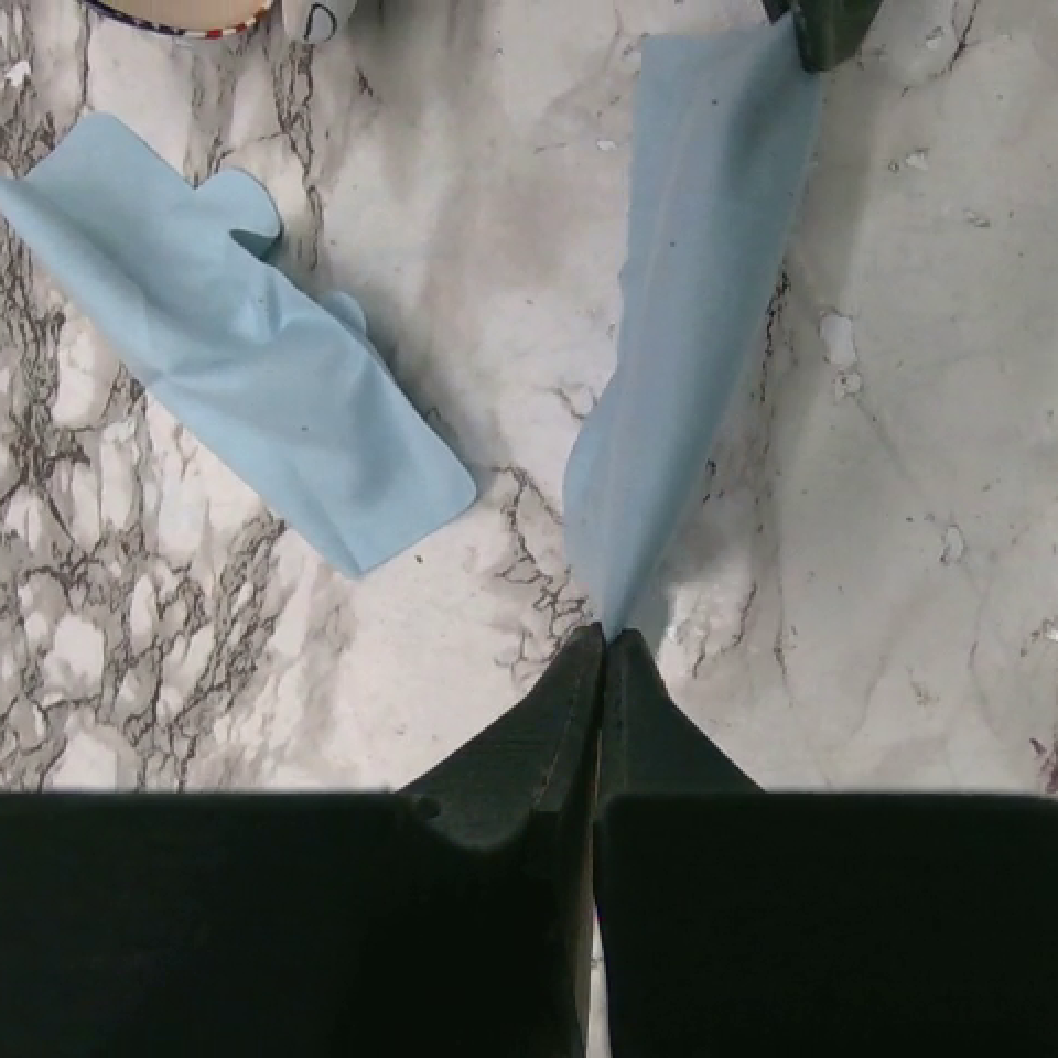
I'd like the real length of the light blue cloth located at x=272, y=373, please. 6.0 inches
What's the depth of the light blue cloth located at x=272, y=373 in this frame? 8.6 inches
